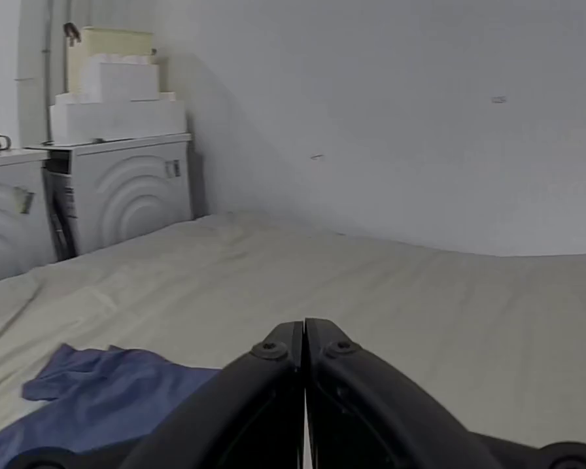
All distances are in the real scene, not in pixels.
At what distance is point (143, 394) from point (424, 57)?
114.5cm

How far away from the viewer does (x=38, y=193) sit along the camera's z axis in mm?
1053

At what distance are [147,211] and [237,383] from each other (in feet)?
4.87

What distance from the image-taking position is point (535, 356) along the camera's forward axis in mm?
547

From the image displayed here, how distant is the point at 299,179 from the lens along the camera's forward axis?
142.3 cm

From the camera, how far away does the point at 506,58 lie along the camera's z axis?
0.89m

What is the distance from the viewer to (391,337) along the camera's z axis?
2.206 ft

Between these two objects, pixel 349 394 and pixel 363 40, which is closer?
pixel 349 394

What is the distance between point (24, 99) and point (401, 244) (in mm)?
1996

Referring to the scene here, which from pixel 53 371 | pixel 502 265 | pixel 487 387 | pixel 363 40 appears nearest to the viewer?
pixel 487 387

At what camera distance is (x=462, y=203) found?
1095mm

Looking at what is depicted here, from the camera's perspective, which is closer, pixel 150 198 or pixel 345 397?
pixel 345 397

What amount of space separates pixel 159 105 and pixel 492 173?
1320 millimetres

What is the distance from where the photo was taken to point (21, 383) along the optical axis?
1.684 feet

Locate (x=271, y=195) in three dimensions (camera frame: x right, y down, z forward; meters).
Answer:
(-0.091, -0.158, 1.530)

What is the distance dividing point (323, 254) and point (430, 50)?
71.9 cm

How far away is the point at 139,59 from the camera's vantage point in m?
1.33

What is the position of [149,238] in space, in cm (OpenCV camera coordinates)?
(-50.0, 2.6, 124.8)

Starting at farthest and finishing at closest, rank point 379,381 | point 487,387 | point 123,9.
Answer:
point 123,9 → point 487,387 → point 379,381

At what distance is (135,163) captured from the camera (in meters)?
1.35

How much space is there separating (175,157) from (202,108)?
29.1 cm

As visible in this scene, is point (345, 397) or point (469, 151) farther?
point (469, 151)

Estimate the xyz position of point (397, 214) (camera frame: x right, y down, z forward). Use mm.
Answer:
(356, -61, 1233)
